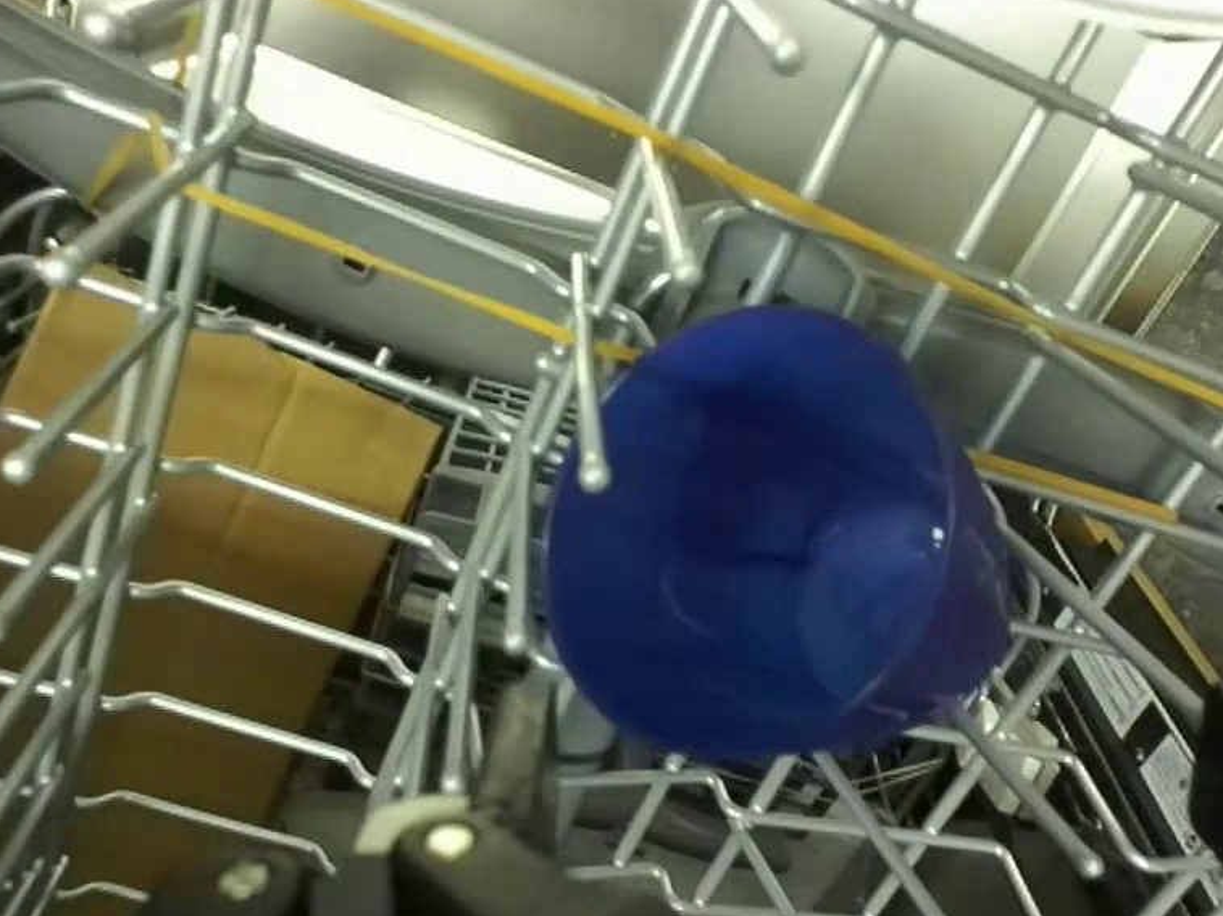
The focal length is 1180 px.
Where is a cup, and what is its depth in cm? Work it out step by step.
Location: (776, 541)
Edge pixels: (663, 339), (859, 755)
Apparent span = sqrt((859 - 663)^2 + (755 - 339)^2) = 460 px
True span: about 8.0 cm
Distance from the camera = focal length * true span / apparent span = 1180 * 8.0 / 460 = 20.5 cm
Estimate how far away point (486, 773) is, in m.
0.129
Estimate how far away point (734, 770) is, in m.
0.305
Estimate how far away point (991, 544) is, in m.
0.211
